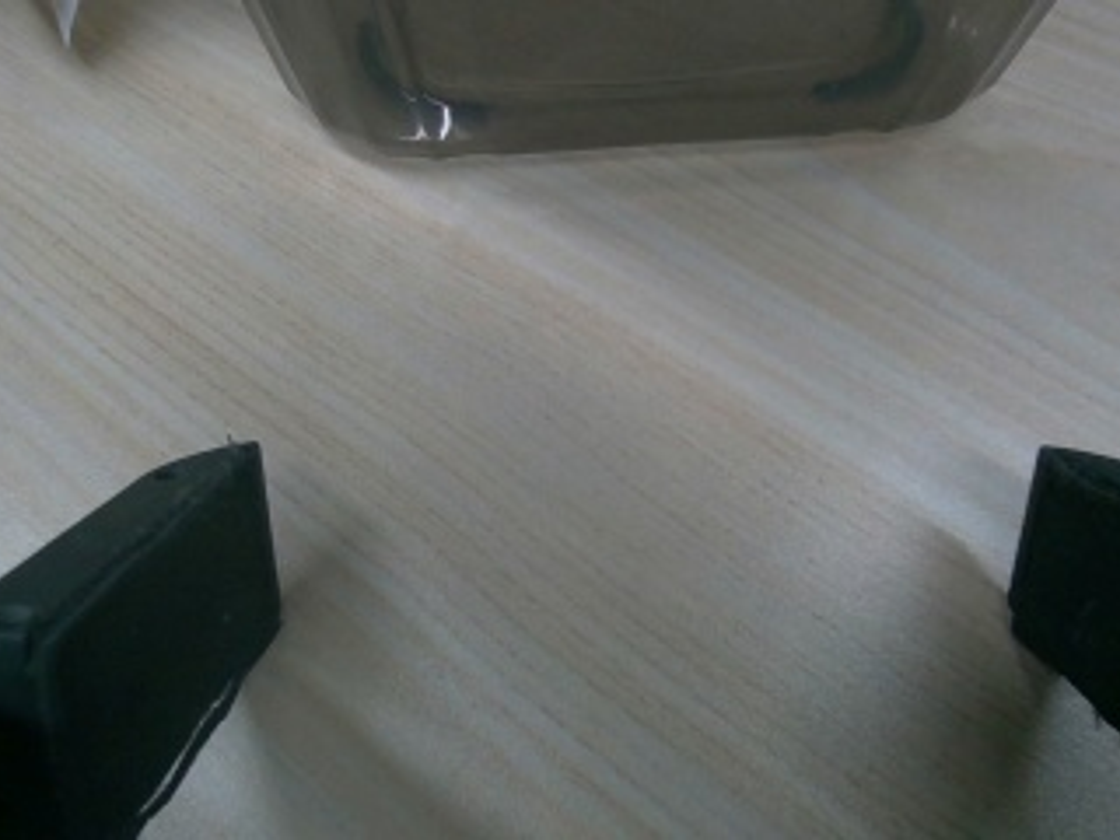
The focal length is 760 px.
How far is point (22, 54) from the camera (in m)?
0.14
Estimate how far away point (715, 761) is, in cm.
8.8
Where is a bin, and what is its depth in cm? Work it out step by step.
Location: (638, 71)
Opposite edges: (285, 78), (995, 78)
Size in the image = 995 - 285 = 710 px
Real size ~ 11.4 cm
Depth = focal length * real size / size in the image = 760 * 11.4 / 710 = 12.2 cm
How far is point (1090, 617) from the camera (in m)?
0.07
